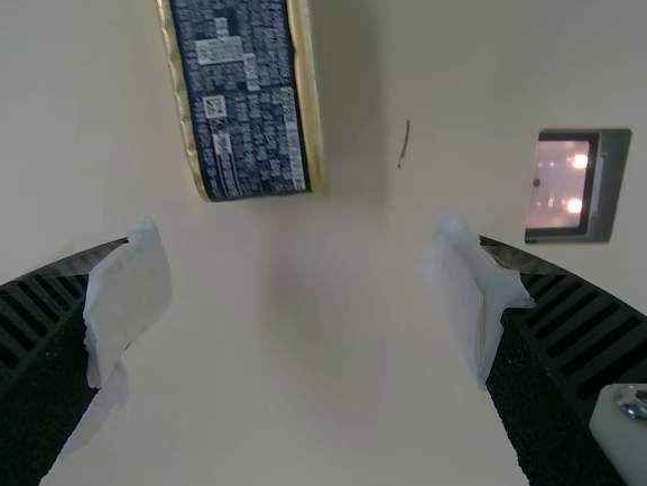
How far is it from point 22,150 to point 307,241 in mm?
134

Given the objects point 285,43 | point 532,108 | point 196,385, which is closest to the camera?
point 285,43

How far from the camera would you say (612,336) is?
7.5cm

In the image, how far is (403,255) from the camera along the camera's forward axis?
229mm

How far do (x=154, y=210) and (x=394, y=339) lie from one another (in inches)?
5.59

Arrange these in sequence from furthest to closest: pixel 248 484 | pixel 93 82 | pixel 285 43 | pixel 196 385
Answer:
pixel 248 484
pixel 196 385
pixel 93 82
pixel 285 43

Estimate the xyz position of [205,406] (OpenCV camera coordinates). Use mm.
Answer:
(-66, 91, 243)

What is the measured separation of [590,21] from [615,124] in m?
0.051

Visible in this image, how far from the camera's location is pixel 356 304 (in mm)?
234

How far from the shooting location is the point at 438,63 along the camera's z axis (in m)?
0.203

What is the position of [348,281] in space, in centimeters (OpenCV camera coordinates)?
(1.3, 2.0, 23.0)

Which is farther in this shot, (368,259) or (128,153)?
(368,259)

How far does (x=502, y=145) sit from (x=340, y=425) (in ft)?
0.588

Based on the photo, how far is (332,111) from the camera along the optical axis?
20.4 cm

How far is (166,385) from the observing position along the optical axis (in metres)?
0.237

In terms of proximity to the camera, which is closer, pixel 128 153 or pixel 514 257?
pixel 514 257

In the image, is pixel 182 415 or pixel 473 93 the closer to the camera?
pixel 473 93

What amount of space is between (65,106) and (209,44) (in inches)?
3.45

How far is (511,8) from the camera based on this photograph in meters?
0.199

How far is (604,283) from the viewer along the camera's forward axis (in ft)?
0.816

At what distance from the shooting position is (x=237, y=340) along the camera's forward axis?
9.18 inches

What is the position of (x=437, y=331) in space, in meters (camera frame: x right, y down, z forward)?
(0.064, 0.050, 0.246)

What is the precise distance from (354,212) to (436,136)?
0.176 ft
